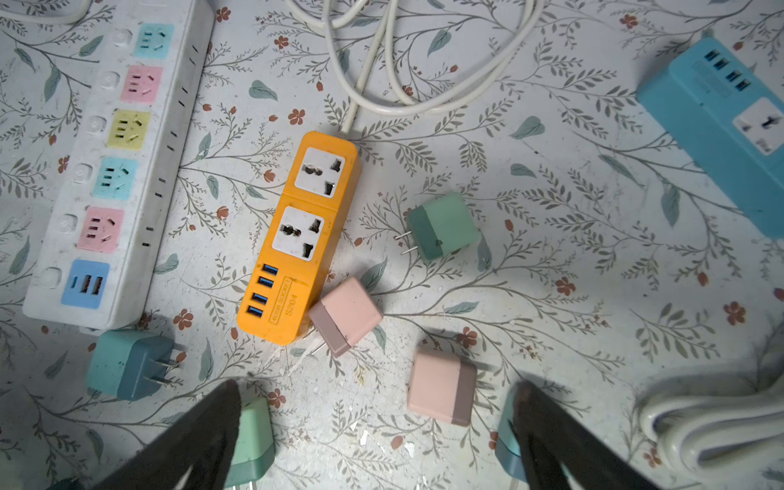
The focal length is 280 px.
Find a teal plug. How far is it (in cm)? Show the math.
Position in the image: (442, 228)
Edge pixels: (423, 204), (445, 254)
Apparent span = sqrt((445 - 423)^2 + (254 - 204)^2) = 55 px
True span ≈ 4.1 cm
Depth = focal length * true span / apparent span = 280 * 4.1 / 55 = 20.9 cm
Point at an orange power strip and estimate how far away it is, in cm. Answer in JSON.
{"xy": [303, 235], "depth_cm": 21.7}
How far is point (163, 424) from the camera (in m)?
0.23
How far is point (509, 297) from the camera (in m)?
0.23
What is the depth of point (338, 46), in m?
0.28
